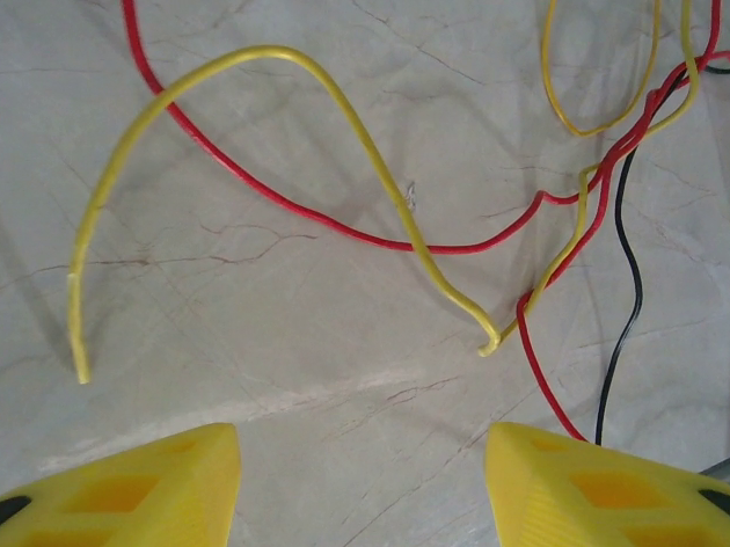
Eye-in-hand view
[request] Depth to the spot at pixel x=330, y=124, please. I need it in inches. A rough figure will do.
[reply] ~6 inches
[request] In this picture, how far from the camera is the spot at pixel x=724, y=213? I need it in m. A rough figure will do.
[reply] ~0.25 meters
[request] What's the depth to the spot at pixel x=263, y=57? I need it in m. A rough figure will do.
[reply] ~0.13 meters
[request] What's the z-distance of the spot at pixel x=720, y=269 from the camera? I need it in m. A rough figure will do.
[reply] ~0.25 meters
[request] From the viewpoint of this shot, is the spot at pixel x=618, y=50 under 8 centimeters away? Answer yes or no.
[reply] No
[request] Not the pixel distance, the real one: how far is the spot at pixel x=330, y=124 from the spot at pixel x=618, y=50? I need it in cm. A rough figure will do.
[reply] ~14 centimeters
